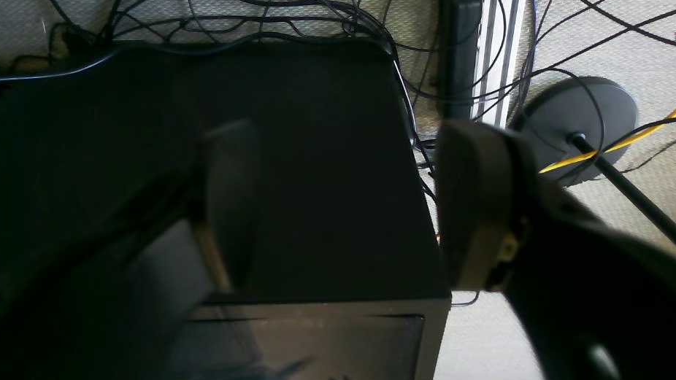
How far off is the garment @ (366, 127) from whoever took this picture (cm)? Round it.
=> Not in view.
If you measured from the camera, how much farther would the spot at (542, 95) be than the spot at (295, 281) (cm)? Round it.
=> 42
